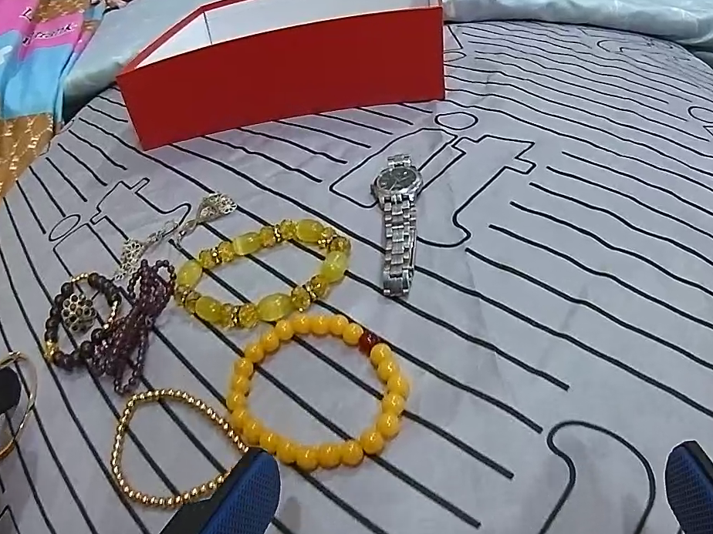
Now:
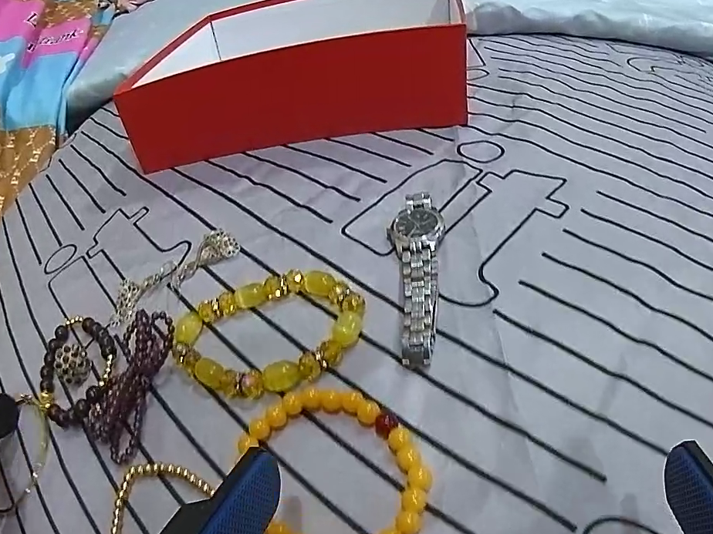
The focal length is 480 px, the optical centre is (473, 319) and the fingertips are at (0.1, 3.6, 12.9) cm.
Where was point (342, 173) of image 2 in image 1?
[329, 141]
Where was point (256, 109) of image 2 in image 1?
[248, 88]
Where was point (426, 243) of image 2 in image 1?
[406, 196]
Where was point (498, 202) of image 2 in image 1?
[471, 161]
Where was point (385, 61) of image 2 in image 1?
[368, 42]
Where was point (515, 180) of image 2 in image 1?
[488, 144]
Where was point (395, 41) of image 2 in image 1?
[377, 23]
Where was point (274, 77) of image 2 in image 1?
[264, 58]
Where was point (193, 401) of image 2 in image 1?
[192, 336]
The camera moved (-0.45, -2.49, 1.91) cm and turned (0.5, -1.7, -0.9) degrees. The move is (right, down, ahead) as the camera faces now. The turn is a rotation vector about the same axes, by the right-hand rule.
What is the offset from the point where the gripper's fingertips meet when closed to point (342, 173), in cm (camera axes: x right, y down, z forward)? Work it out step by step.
In image 1: (329, 141)
Lens distortion: too large to triangulate
Depth by eye ≈ 24.3 cm
Right of the camera ≈ -7.1 cm
Down from the camera ≈ -7.9 cm
From the fingertips = (right, down, depth) − fingertips = (-7.1, -7.9, 24.3) − (0.1, 3.6, 12.9) = (-7.2, -11.5, 11.4) cm
If I closed now, would that point be between the fingertips? no
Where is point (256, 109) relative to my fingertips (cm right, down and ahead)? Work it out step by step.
In image 1: (248, 88)
Lens distortion: too large to triangulate
Depth by eye ≈ 24.6 cm
Right of the camera ≈ -13.0 cm
Down from the camera ≈ -12.7 cm
From the fingertips = (right, down, depth) − fingertips = (-13.0, -12.7, 24.6) − (0.1, 3.6, 12.9) = (-13.1, -16.3, 11.7) cm
If I closed now, would that point be between the fingertips? no
